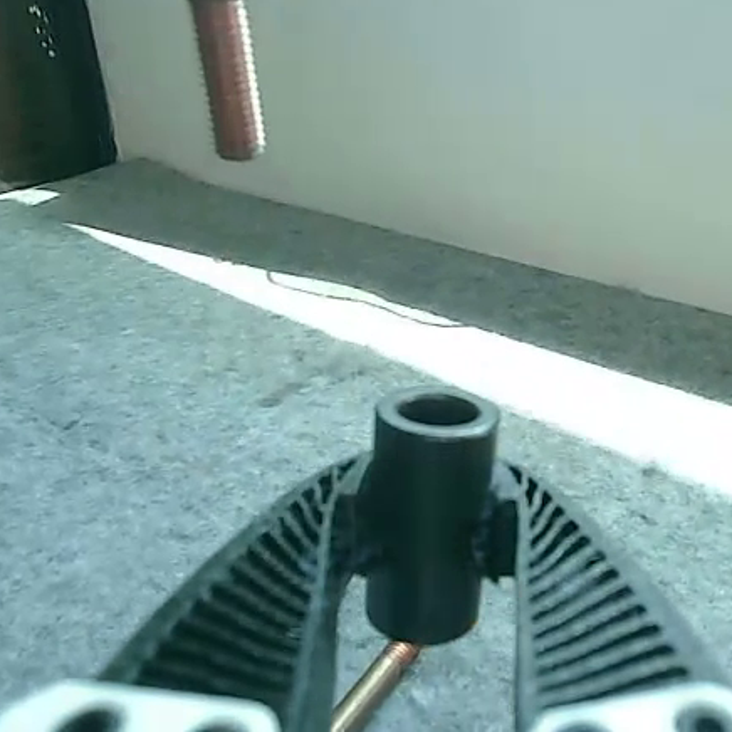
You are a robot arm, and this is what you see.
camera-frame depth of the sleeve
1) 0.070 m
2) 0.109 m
2)
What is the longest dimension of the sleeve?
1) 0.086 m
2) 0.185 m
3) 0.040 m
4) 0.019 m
3)
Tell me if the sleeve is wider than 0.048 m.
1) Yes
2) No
2)
